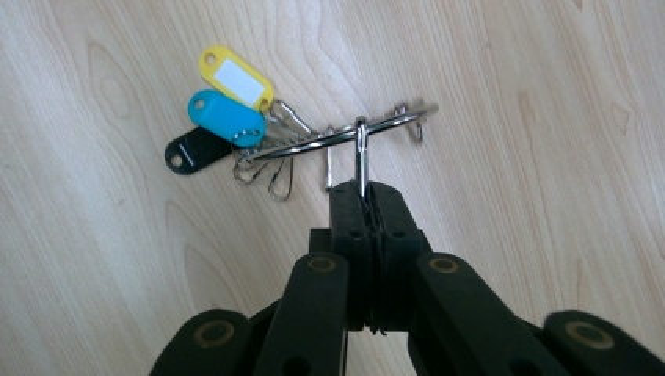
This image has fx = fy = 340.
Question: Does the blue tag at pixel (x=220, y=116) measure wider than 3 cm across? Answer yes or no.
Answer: no

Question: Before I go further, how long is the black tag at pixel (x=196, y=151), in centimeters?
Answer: That's around 3.4 cm.

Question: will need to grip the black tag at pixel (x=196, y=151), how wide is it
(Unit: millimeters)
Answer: Probably around 22 mm.

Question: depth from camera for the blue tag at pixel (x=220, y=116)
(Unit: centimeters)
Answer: It's about 18.4 cm away.

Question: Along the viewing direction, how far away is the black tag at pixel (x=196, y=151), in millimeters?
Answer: The camera is 191 mm from the black tag at pixel (x=196, y=151).

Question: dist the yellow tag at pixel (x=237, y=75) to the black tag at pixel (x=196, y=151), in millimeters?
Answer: I get 48 mm.

